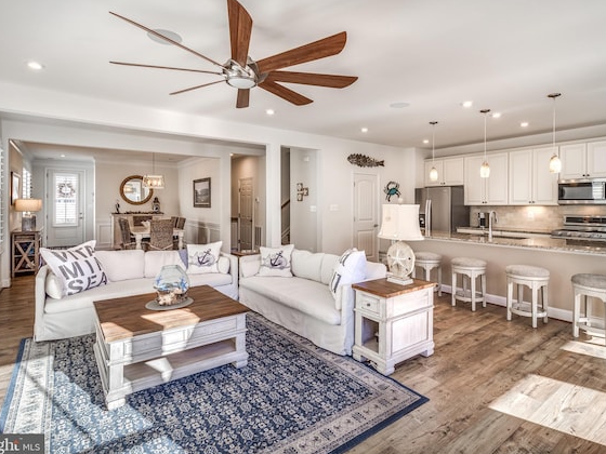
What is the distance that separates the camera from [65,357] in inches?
123

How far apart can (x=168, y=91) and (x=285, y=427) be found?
365 cm

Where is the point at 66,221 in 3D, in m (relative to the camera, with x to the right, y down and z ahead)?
(-6.86, -0.17, 10.36)

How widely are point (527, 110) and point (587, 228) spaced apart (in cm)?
240

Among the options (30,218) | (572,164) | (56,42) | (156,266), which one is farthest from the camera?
(30,218)

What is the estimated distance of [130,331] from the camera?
243 cm

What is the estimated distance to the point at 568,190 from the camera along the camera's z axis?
5.47m

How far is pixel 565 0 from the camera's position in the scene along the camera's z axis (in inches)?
83.0

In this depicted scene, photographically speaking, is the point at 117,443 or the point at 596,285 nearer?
the point at 117,443

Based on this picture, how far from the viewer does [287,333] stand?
12.0 feet

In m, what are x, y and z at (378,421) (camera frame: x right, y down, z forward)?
(0.48, 1.23, 2.17)

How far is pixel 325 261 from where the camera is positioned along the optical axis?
409 centimetres

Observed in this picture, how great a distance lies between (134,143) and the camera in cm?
664

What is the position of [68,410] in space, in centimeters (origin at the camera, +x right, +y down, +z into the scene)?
(-153, 120, 233)

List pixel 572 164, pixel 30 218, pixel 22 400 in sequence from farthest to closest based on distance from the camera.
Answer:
pixel 30 218 → pixel 572 164 → pixel 22 400

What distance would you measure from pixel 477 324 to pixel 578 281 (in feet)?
3.59

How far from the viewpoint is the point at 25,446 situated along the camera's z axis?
1939 millimetres

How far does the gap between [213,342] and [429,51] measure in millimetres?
2969

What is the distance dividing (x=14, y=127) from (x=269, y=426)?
240 inches

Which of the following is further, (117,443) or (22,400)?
(22,400)

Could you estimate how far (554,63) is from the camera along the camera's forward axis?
3.02m

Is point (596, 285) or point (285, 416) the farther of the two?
point (596, 285)

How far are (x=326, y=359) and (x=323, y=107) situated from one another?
3110 millimetres
